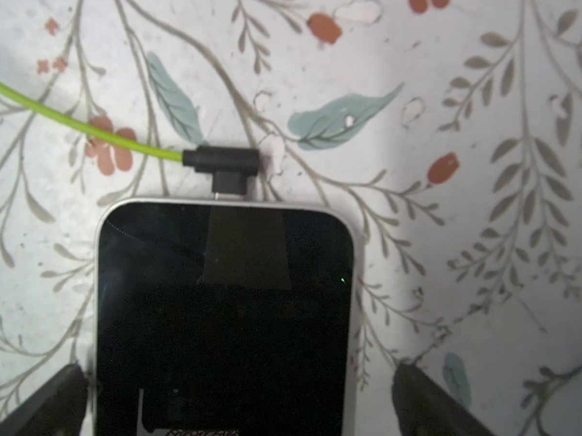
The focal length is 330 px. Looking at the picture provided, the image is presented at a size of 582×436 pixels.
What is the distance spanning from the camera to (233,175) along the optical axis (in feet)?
0.291

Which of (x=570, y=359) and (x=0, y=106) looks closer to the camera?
(x=0, y=106)

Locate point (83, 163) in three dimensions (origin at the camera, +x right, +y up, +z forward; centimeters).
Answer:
(-6.1, 1.5, 8.6)

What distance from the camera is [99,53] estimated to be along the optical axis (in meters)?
0.083

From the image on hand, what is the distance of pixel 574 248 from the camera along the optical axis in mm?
110

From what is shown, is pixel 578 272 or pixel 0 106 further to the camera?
pixel 578 272

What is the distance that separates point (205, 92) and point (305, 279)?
2.28 inches

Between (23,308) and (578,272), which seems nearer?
(23,308)

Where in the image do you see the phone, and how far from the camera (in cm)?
(223, 345), 9.5 cm

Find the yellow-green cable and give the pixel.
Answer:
(2, 89)

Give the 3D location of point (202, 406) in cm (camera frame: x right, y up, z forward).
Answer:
(-2.7, -5.3, 9.7)

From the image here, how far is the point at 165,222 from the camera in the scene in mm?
88

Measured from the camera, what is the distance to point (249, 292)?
0.094 metres

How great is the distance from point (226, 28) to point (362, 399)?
0.365ft

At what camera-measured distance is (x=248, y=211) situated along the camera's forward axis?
9.1 centimetres

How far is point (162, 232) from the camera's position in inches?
3.48

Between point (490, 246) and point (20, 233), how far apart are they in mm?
140

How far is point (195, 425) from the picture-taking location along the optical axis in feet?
0.321

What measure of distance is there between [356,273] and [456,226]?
3.2 centimetres
